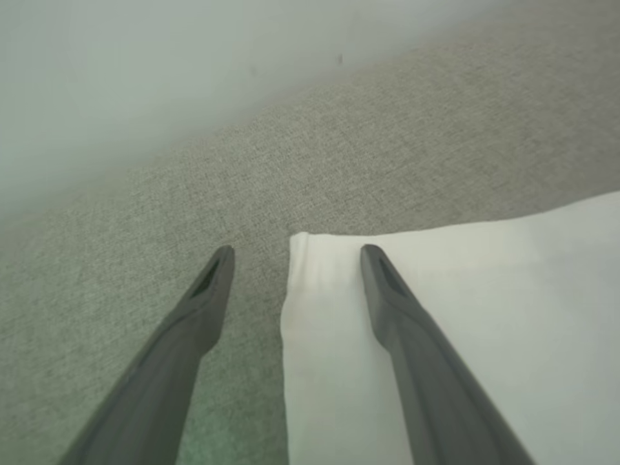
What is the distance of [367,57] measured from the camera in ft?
1.072

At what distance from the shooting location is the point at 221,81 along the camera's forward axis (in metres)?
0.274

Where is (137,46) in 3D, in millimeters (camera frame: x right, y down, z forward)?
(-125, -136, 222)

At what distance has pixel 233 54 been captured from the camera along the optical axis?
261 millimetres

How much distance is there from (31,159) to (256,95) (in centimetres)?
19.9

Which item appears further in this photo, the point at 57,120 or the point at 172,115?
the point at 172,115

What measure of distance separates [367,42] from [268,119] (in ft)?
0.701

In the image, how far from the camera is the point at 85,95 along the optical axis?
0.228 m

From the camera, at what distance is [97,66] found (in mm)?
219

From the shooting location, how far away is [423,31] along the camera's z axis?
333 millimetres

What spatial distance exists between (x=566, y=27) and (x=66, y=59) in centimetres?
31.8

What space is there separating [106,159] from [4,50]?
4.13 inches

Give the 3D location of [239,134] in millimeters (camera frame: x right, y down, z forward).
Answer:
(-35, -49, 157)

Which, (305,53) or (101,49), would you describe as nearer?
(101,49)

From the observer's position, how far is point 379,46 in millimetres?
323

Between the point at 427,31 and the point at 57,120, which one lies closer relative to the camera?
the point at 57,120

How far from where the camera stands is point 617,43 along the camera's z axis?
17.4 centimetres
